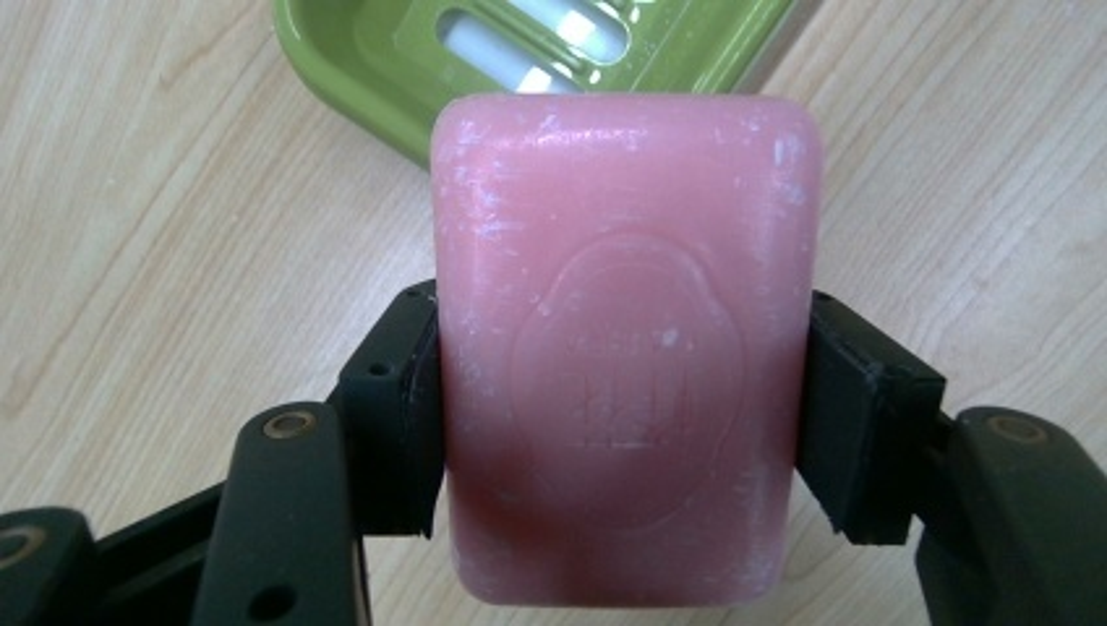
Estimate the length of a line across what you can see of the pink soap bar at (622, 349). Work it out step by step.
Actual size ≈ 4.4 cm
Edge pixels: (442, 349), (802, 349)
Apparent size = 802 - 442 = 360 px
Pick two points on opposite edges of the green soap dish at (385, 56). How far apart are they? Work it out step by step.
Actual size ≈ 10.7 cm
Edge pixels: (306, 83), (758, 83)
Apparent size = 758 - 306 = 452 px
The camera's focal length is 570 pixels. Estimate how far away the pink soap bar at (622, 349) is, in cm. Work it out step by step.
Distance = focal length * actual size / apparent size = 570 * 4.4 / 360 = 7.0 cm
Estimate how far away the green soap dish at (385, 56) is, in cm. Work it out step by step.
Distance = focal length * actual size / apparent size = 570 * 10.7 / 452 = 13.5 cm
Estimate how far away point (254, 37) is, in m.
0.153
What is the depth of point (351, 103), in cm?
11.6
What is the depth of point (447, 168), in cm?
6.5
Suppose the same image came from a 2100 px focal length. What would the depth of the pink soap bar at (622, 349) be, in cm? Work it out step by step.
Distance = focal length * actual size / apparent size = 2100 * 4.4 / 360 = 25.7 cm
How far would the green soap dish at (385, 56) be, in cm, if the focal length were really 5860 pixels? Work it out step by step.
Distance = focal length * actual size / apparent size = 5860 * 10.7 / 452 = 138.7 cm
